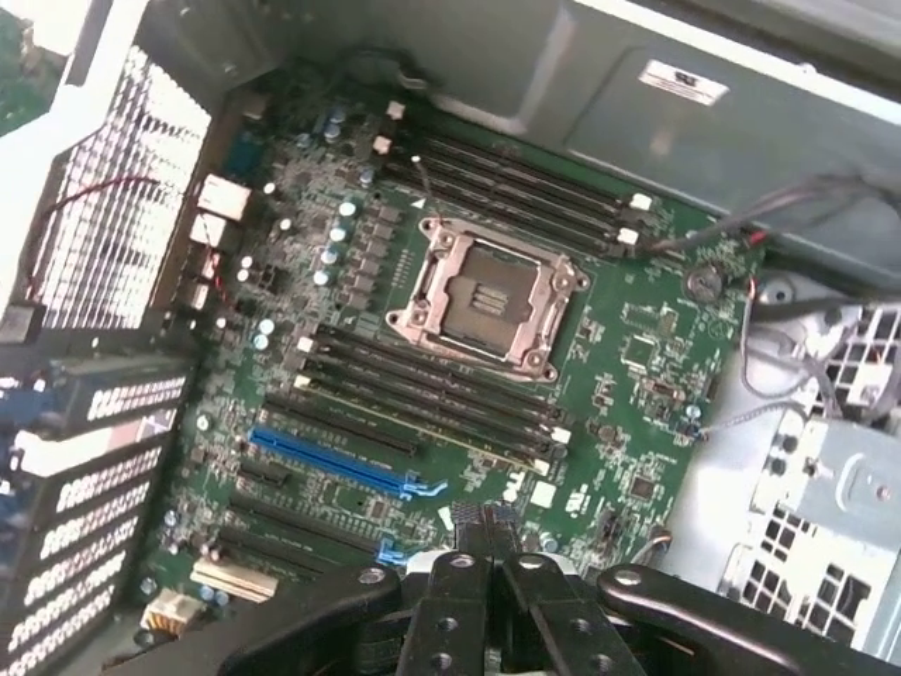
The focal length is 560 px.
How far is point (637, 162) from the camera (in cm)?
29.6
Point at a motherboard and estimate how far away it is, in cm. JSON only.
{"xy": [439, 330], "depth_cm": 31.4}
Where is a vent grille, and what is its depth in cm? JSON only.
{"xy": [104, 245], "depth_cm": 22.7}
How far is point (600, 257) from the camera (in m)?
0.32
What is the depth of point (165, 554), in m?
0.32
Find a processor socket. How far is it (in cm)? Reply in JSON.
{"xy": [489, 299], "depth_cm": 31.7}
